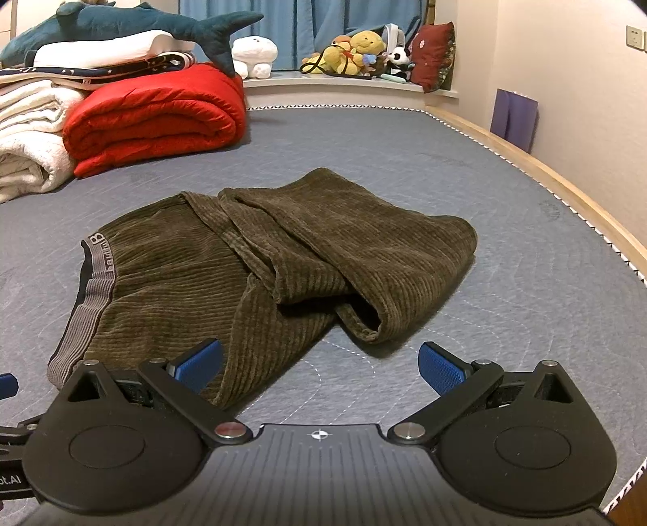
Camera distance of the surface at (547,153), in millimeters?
970 mm
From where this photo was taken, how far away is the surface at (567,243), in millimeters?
370 mm
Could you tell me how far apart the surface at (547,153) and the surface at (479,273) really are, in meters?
1.172 m
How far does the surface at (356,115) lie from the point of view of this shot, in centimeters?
104.8 cm
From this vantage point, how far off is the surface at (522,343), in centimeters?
21.9 cm
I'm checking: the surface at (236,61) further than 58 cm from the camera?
yep
